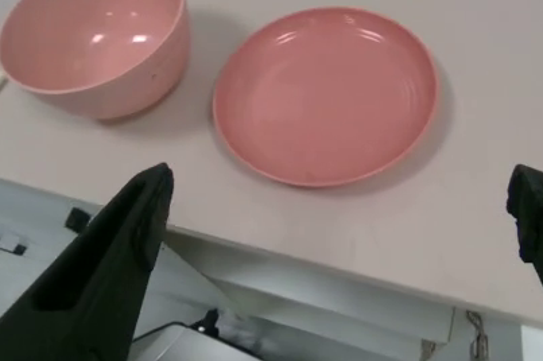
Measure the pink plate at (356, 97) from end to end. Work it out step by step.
Real span ≈ 16.8 cm
Opposite edges: (214, 97), (437, 97)
Apparent span = 437 − 214 = 223 px
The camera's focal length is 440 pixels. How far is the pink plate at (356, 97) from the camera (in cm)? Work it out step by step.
Distance = focal length × real span ÷ apparent span = 440 × 16.8 ÷ 223 = 33.1 cm
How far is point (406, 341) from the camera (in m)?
0.84
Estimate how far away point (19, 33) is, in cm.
33.8
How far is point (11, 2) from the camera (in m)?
0.45
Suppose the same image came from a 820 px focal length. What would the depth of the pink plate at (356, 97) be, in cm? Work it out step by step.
Distance = focal length × real span ÷ apparent span = 820 × 16.8 ÷ 223 = 61.8 cm
